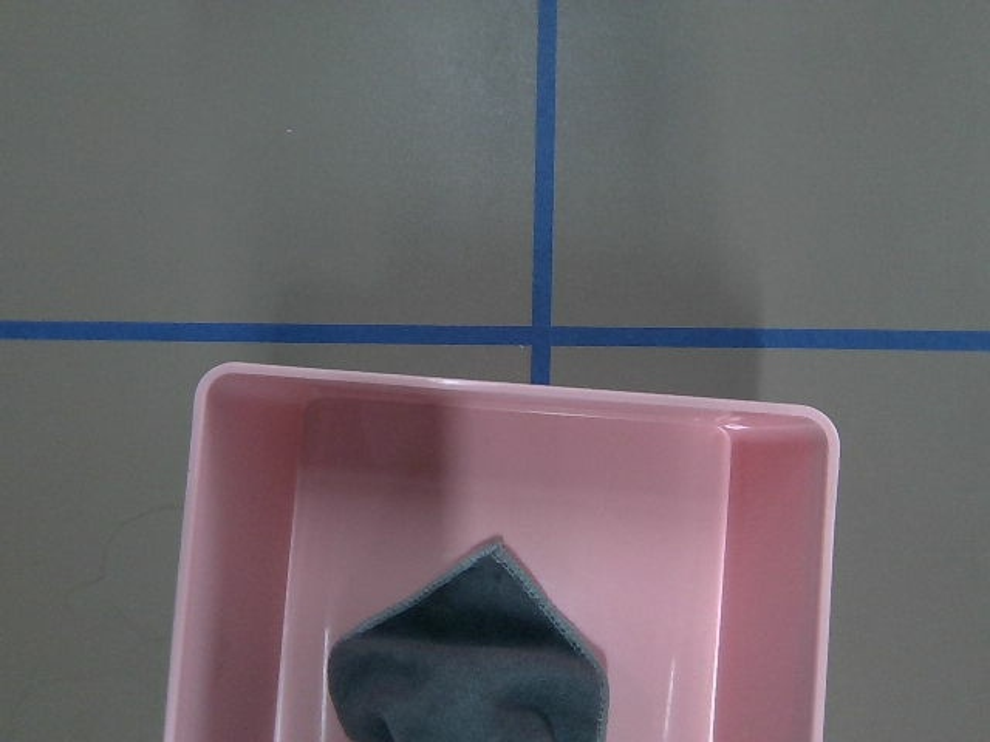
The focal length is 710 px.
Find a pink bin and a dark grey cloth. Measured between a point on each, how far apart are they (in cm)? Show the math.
Pink bin: pixel (772, 543), depth ≈ 31.4 cm
Dark grey cloth: pixel (466, 665), depth ≈ 34.2 cm
Offset across the image ≈ 15.1 cm
Depth offset = 34.2 - 31.4 = 2.8 cm
Straight-line distance = sqrt(offset across the image^2 + depth offset^2) = sqrt(15.1^2 + 2.8^2) = 15.4 cm
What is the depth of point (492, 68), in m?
0.383
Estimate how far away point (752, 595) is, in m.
0.334
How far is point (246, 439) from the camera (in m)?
0.318
